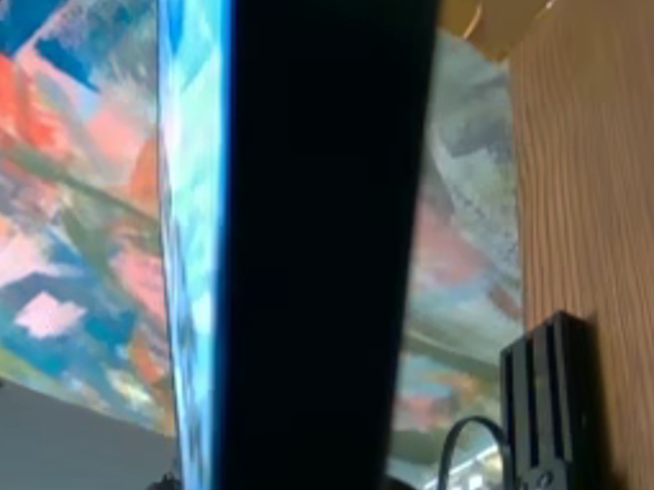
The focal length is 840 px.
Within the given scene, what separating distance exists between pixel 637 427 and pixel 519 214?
0.792 feet

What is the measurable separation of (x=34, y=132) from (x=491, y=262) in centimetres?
61.1

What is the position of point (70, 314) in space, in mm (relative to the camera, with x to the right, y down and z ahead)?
(-423, 114, 1326)

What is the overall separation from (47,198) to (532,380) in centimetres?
79.1

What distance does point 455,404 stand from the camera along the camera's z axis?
4.440 feet

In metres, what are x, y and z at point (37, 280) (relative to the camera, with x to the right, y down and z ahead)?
(-0.461, 0.058, 1.273)

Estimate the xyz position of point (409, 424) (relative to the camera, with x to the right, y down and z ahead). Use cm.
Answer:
(12.9, 29.6, 141.5)

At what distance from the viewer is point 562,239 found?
24.33 inches

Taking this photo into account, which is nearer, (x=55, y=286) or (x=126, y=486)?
(x=126, y=486)

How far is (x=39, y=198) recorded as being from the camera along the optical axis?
1.128 metres

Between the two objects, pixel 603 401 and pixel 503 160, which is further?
pixel 503 160

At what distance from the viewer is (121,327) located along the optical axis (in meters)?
1.331

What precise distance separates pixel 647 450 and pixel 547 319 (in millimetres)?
120

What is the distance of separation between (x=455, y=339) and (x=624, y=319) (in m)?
0.717

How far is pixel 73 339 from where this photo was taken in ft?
4.535

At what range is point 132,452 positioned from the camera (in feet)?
1.156

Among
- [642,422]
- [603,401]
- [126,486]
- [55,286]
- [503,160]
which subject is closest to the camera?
[126,486]

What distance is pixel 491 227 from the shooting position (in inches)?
41.62

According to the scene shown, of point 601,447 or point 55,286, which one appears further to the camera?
point 55,286

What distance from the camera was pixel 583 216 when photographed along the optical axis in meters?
0.607

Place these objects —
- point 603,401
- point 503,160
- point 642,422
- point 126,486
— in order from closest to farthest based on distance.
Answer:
point 126,486, point 642,422, point 603,401, point 503,160

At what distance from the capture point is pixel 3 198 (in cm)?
113.8

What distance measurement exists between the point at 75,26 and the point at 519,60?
0.476 meters
